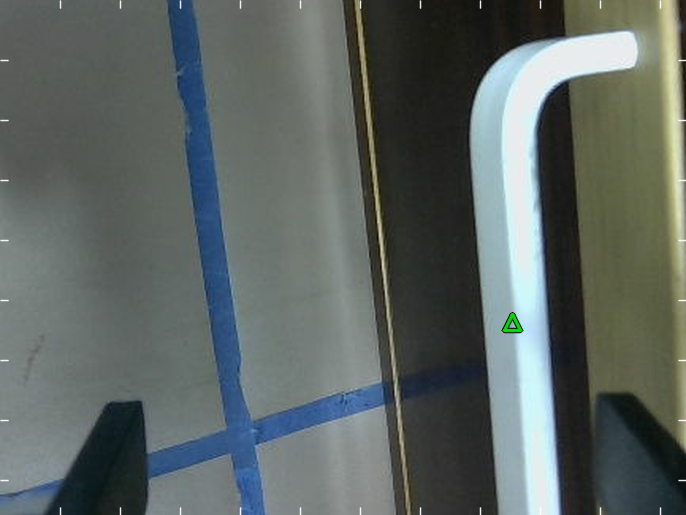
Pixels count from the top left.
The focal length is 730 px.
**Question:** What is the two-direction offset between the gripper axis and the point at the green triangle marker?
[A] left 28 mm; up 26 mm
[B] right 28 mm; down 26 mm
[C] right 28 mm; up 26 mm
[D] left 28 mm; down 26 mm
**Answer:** [C]

